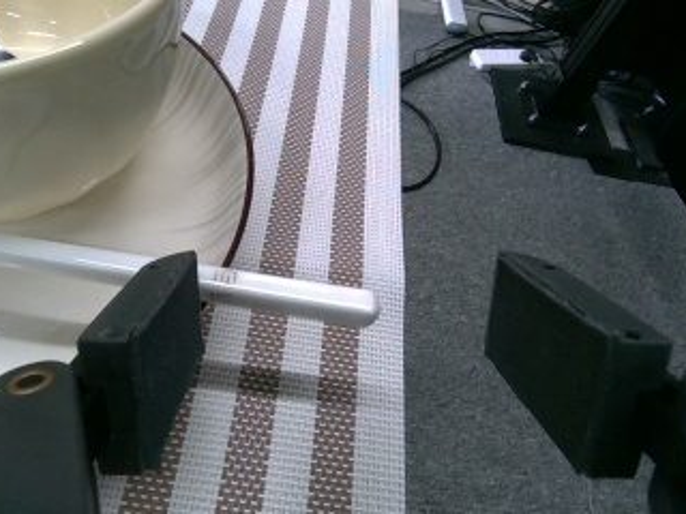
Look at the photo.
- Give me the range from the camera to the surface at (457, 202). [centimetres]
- about 103.7 centimetres
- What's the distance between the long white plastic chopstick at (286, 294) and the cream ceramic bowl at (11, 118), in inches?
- about 2.5 inches
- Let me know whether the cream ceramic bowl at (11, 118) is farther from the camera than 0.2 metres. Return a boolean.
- false
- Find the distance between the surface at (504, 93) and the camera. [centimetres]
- about 129.0 centimetres
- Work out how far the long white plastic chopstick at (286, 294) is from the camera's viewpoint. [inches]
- about 4.1 inches
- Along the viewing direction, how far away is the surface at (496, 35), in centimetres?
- about 144.9 centimetres
